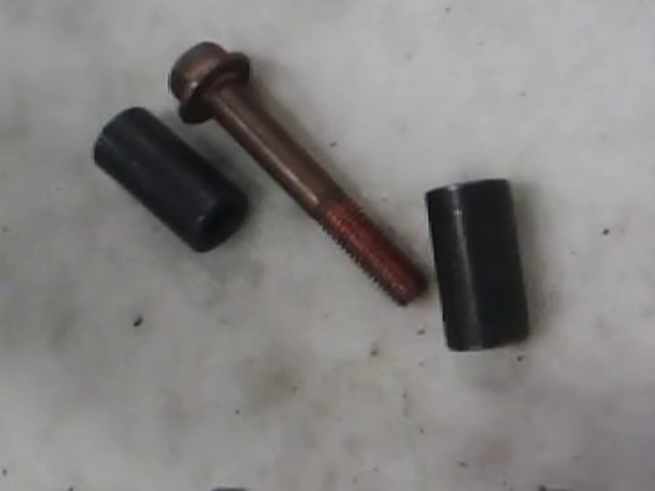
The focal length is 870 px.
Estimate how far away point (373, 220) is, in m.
0.20
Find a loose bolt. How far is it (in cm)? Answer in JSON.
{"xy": [297, 165], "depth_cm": 19.6}
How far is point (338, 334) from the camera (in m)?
0.21
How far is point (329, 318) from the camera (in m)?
0.21
